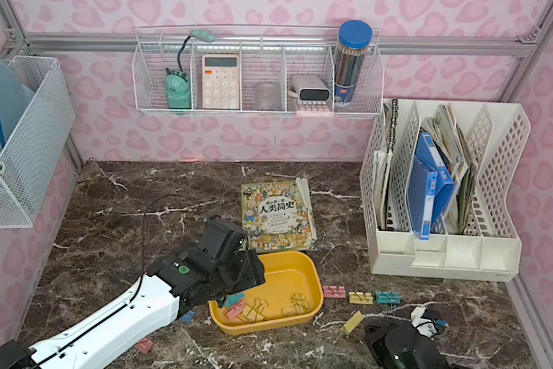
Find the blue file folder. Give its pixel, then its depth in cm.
(431, 184), 88.2 cm
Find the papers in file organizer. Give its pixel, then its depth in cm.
(446, 130), 93.9 cm
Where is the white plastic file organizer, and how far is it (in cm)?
(439, 175), 87.9 cm
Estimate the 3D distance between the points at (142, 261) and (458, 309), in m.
0.751
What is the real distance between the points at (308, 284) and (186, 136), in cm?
55.5
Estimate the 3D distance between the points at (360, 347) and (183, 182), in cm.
64.1
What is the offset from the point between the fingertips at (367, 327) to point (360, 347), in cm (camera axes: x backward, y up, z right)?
-2.4, -5.0, -0.9
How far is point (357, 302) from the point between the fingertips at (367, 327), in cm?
8.2
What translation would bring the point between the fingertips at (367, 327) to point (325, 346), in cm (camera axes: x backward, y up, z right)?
-2.9, -4.9, -8.1
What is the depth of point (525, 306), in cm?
95.9
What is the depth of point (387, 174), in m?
0.901
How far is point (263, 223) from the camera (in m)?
1.088
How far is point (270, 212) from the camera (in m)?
1.111
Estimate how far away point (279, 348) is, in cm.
88.3
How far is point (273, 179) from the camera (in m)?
1.193
